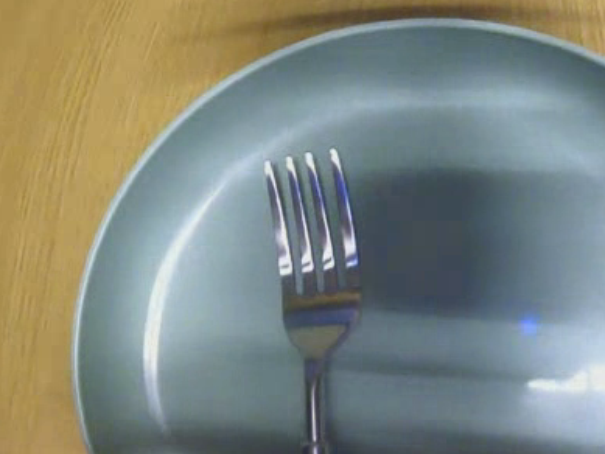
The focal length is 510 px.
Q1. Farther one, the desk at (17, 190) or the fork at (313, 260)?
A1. the desk

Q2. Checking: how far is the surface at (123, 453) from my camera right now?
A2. around 14.5 centimetres

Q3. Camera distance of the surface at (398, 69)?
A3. around 15.1 centimetres

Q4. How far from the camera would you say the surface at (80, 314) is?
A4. around 15.3 centimetres

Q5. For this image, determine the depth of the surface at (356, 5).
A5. around 18.1 centimetres

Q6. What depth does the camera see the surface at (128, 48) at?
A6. around 21.9 centimetres

